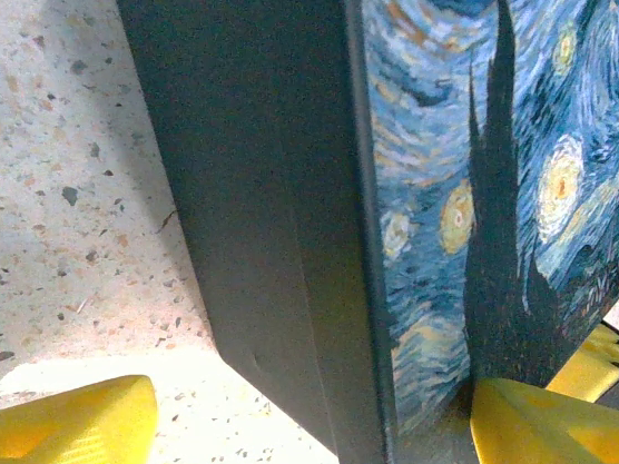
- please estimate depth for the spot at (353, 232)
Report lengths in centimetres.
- around 5.9 centimetres
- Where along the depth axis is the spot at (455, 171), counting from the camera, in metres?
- around 0.067 metres
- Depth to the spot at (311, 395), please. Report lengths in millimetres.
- around 92 millimetres
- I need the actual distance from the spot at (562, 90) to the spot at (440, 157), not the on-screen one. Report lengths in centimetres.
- around 4.0 centimetres
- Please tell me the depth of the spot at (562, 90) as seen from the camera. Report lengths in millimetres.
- around 85 millimetres
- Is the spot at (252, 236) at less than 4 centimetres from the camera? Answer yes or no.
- no
